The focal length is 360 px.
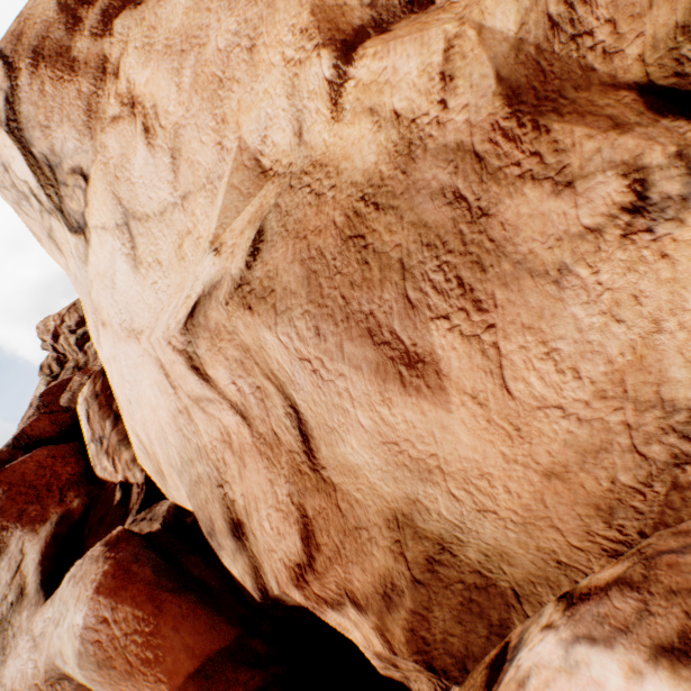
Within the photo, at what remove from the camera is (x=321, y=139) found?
10.8ft

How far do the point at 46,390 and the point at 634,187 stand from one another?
17296 millimetres

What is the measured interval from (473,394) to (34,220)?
9.63m

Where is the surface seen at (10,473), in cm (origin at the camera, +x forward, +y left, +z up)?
(977, 899, -343)

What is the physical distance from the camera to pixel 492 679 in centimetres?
247

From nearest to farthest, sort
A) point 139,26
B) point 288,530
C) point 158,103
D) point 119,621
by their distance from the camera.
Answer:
point 288,530
point 119,621
point 158,103
point 139,26

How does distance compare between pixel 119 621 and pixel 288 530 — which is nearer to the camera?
pixel 288 530

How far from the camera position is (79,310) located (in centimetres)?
3274

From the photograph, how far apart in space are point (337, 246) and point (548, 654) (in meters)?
2.98

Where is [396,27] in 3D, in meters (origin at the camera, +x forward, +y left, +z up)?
(3.03, -0.43, 2.71)

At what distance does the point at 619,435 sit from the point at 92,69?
8.50 m

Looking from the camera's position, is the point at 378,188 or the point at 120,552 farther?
the point at 120,552

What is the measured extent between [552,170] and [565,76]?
2.43 ft

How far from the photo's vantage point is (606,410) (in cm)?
207

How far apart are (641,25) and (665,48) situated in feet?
0.70

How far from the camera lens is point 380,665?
381cm

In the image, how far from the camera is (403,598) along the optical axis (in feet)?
10.0

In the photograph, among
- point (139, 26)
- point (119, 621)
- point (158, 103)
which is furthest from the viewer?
point (139, 26)

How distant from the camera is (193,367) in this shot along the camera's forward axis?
3.70 meters

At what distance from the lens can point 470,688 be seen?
2661 millimetres

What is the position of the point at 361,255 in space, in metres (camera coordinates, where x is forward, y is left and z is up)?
(2.72, -0.12, 0.68)

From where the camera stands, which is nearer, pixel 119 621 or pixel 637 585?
pixel 637 585

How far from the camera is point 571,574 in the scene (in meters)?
2.58
